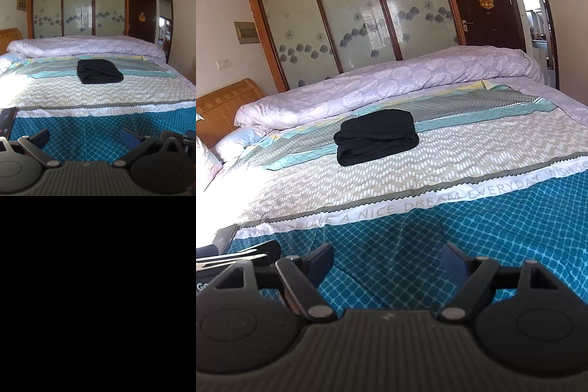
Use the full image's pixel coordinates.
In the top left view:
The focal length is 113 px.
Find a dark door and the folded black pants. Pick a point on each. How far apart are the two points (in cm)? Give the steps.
Dark door: pixel (141, 20), depth ≈ 189.2 cm
Folded black pants: pixel (99, 74), depth ≈ 51.3 cm
Gap in the image plane ≈ 227.9 cm
Depth gap = 189.2 − 51.3 = 137.9 cm
Straight-line distance = √(gap in the image plane² + depth gap²) = √(227.9² + 137.9²) = 266.4 cm
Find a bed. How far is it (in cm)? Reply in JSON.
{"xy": [68, 90], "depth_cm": 46.7}
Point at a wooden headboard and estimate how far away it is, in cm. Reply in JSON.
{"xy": [4, 41], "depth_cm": 105.0}
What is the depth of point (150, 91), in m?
0.468
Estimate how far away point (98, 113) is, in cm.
34.8
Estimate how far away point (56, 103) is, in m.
0.398
